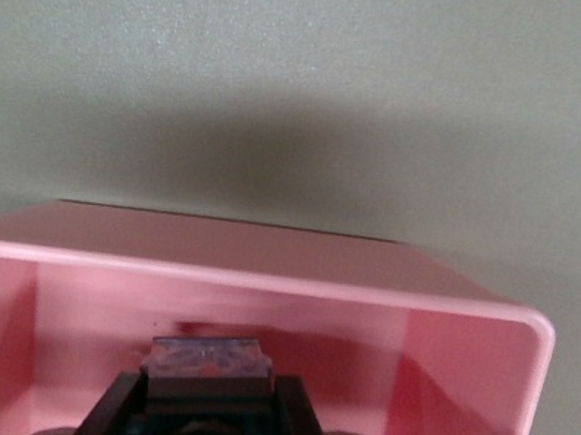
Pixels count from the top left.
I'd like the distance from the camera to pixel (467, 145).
Close to 7.4 in.
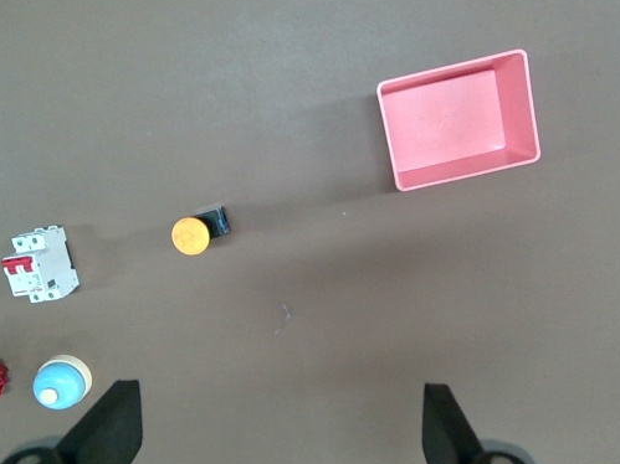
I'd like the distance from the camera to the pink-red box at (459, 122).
Close to 20.6 in.
